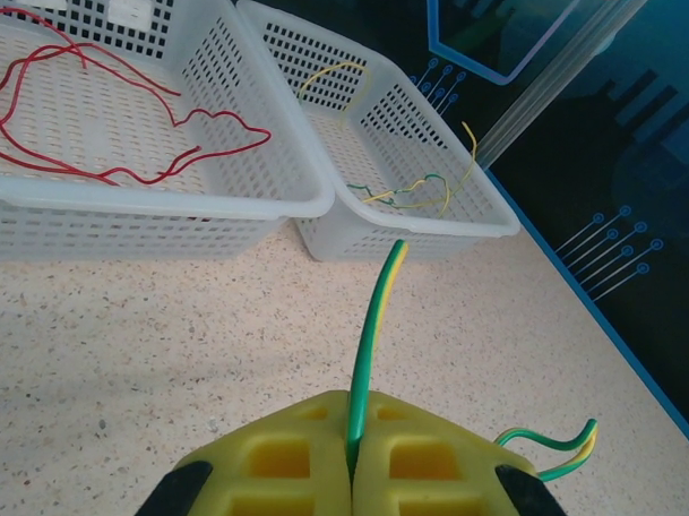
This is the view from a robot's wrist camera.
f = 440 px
> Compute the depth of the point at [139, 222] in camera coordinates. (in cm) Don't use digits.
Twenty-seven centimetres
> What's the depth to the point at [125, 162]? (in cm) Don't use digits.
Thirty-eight centimetres
> What's the z-distance of the point at [445, 333] from the camera? (in cm) Don't use digits.
Forty-seven centimetres
